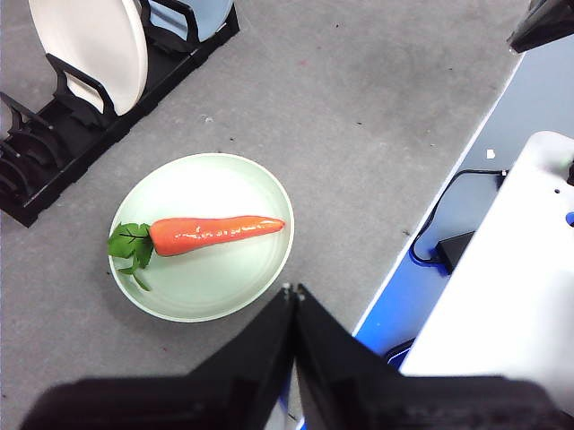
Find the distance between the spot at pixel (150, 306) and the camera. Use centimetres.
40.9 centimetres
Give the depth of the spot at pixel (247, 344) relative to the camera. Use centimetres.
9.1 centimetres
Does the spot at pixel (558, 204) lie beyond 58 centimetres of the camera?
no
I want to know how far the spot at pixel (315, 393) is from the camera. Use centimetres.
8.9 centimetres
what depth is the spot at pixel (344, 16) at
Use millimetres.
617 millimetres
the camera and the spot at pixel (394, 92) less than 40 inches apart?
yes
